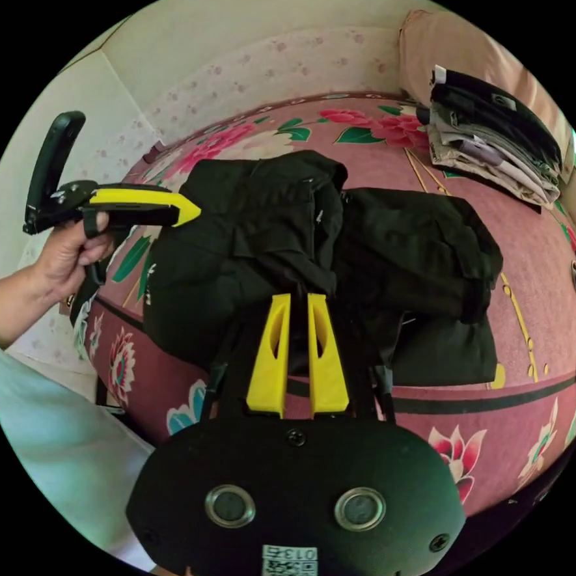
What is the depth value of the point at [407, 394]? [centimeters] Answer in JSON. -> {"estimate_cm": 18.3}
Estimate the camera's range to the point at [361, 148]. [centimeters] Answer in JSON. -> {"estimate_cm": 46.8}
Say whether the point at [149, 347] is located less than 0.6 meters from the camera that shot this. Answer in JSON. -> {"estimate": true}
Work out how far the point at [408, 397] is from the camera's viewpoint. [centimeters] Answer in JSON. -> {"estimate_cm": 18.1}
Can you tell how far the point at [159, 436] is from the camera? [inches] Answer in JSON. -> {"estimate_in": 9.3}
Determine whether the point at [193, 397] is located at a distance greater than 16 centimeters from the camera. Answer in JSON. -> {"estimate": true}
